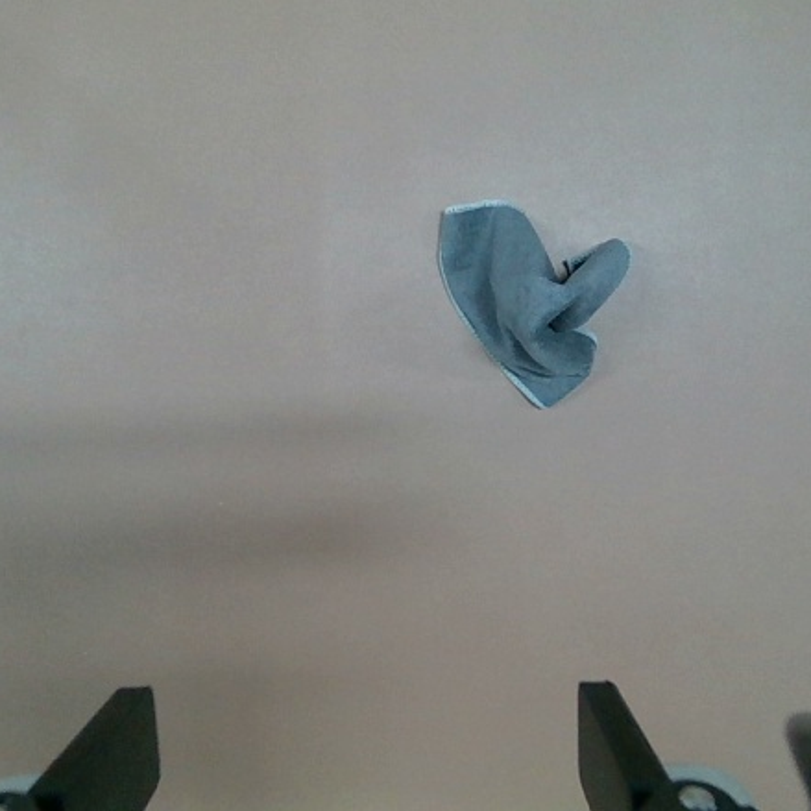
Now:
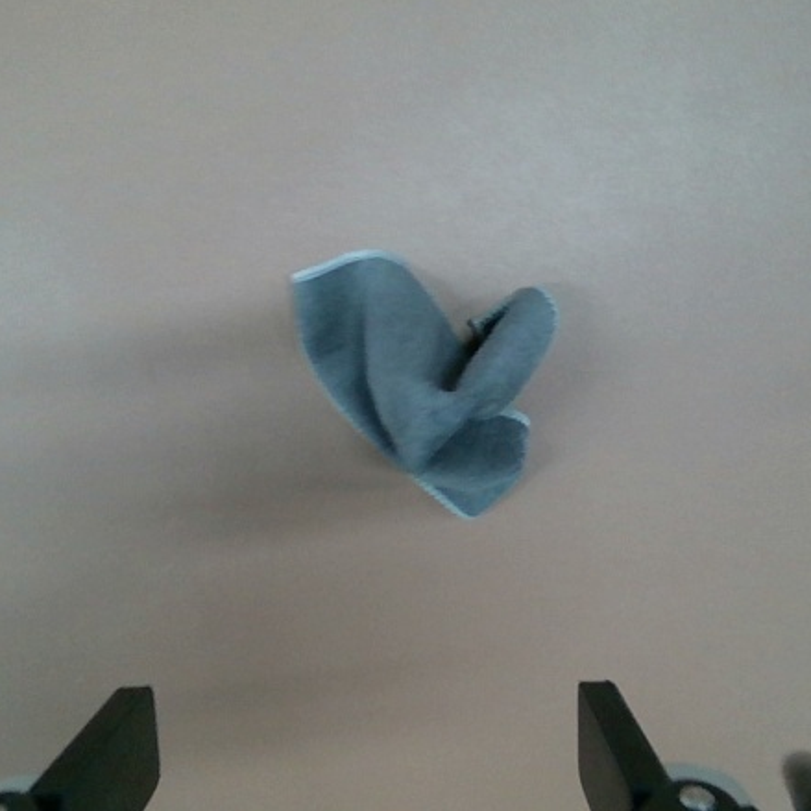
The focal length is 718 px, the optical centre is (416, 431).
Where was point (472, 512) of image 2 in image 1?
[545, 404]
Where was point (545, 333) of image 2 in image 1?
[621, 270]
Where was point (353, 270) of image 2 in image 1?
[487, 212]
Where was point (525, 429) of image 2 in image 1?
[595, 345]
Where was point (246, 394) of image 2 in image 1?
[393, 293]
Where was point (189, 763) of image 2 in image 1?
[291, 585]
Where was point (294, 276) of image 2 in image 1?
[447, 209]
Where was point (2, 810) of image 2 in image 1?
on the gripper
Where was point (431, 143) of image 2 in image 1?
[555, 131]
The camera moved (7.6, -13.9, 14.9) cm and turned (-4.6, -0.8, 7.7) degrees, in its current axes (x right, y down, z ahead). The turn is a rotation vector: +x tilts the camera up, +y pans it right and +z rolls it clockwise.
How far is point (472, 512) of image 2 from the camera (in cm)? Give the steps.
Same point in image 1: (545, 404)
Lens distortion: small
Corrected for the turn = (545, 404) rotated by (4.6, 0.8, -7.7) degrees = (548, 328)
Parallax in y = 328 - 512 = -184 px
Pixels from centre = 328 - 431 = -103 px
Depth = (focal length · move down - pixels from centre · move ahead) / parallax = (718 · (-13.9) - (-103) · 14.9) / (-184) = (-9980.2 - (-1534.7)) / (-184) = -8445.5 / (-184) = 45.9 cm
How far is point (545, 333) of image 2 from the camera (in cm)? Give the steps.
Same point in image 1: (621, 270)
Lens distortion: small
Corrected for the turn = (621, 270) rotated by (4.6, 0.8, -7.7) degrees = (609, 180)
Parallax in y = 180 - 333 = -153 px
Pixels from centre = 180 - 431 = -251 px
Depth = (focal length · move down - pixels from centre · move ahead) / parallax = (718 · (-13.9) - (-251) · 14.9) / (-153) = (-9980.2 - (-3739.9)) / (-153) = -6240.3 / (-153) = 40.8 cm
